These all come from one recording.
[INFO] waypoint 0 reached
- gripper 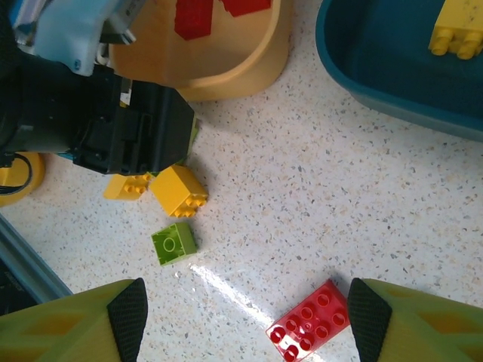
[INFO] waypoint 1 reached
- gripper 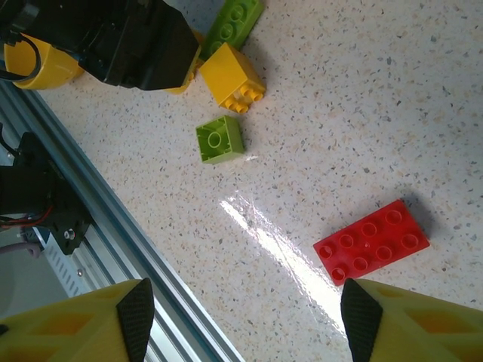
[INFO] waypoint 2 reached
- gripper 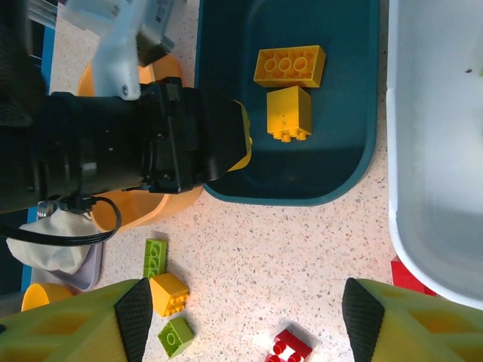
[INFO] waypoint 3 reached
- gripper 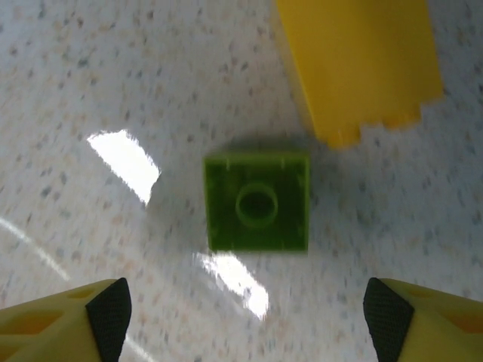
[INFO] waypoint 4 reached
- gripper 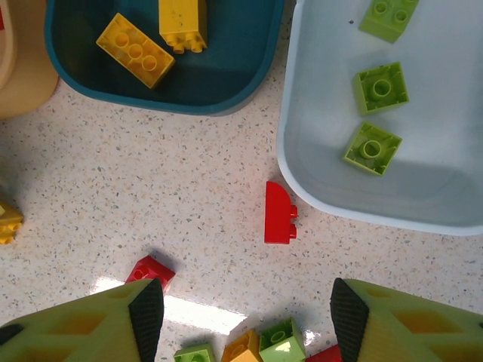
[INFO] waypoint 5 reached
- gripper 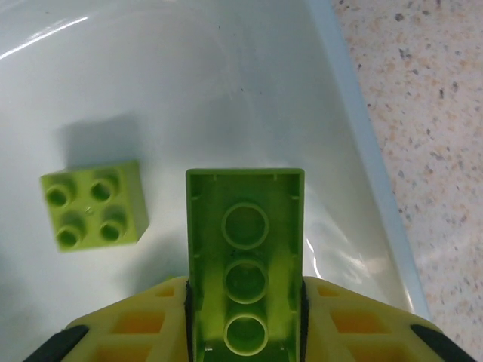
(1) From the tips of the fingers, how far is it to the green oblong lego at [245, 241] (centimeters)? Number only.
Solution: 2.0
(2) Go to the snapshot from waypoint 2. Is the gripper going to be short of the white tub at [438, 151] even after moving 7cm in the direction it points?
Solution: yes
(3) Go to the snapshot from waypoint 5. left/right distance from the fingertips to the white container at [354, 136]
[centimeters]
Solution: 5.0 to the right
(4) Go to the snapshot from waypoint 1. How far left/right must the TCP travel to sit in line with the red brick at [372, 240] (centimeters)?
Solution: 7.9 to the right
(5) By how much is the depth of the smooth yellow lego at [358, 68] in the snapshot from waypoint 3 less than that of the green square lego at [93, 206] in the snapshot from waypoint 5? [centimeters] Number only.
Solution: 4.2
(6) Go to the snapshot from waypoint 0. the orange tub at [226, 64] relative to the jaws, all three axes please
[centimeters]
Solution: 1.8 to the left, 5.0 up, 24.1 forward
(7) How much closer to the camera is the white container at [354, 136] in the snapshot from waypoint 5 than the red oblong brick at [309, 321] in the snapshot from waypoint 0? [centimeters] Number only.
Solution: 8.3
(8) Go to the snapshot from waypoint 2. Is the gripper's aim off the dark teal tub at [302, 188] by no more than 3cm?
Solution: no
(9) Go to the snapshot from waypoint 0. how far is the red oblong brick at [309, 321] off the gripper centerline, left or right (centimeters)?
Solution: 4.8 to the right
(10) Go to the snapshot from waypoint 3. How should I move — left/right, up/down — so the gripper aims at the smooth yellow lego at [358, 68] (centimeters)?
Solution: 2.6 to the right, 6.6 up
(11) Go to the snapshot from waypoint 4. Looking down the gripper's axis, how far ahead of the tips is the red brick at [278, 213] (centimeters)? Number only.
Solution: 12.4
